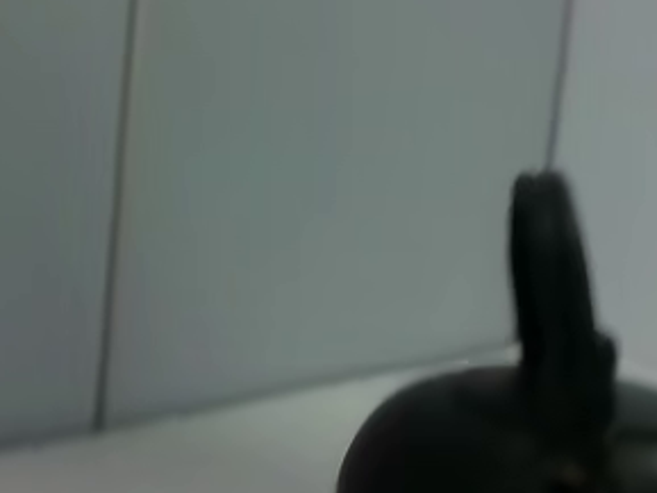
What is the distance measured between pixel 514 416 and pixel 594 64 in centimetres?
56.4

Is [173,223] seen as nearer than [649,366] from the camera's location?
Yes

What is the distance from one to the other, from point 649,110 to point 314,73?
0.28 m

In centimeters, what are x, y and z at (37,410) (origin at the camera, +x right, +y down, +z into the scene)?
(-13.0, 7.4, 61.4)

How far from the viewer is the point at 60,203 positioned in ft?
1.98

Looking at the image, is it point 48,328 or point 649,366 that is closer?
point 48,328

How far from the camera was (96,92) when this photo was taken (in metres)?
0.61

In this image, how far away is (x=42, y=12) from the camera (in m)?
0.57

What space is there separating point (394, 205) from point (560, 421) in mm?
420

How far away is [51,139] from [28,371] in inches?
4.09

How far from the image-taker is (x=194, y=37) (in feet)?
2.13

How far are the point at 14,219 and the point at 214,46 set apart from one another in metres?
0.14

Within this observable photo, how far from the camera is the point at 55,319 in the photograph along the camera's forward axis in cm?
61.3

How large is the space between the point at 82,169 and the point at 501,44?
1.157 feet

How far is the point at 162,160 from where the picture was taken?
646 millimetres

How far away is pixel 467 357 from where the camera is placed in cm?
90.0

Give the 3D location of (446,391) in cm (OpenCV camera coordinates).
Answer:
(3.5, 4.4, 42.8)

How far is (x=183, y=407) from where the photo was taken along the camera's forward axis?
0.69 metres

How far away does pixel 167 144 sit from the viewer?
646 millimetres

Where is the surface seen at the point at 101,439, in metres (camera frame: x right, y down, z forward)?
(-0.105, 0.090, 0.638)
